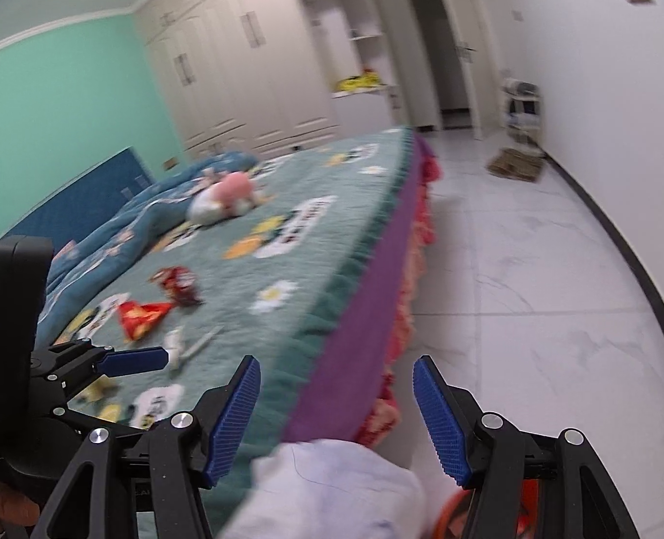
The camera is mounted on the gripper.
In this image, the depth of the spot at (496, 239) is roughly 126 centimeters.
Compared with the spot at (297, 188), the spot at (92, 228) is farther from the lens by 84 centimeters.
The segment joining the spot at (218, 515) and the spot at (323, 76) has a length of 242 centimeters.
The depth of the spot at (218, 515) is 19 centimeters.
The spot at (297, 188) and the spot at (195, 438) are 88 centimeters apart.
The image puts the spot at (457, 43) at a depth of 214 centimeters.
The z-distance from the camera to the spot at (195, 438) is 7 centimeters.
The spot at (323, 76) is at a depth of 193 centimeters.
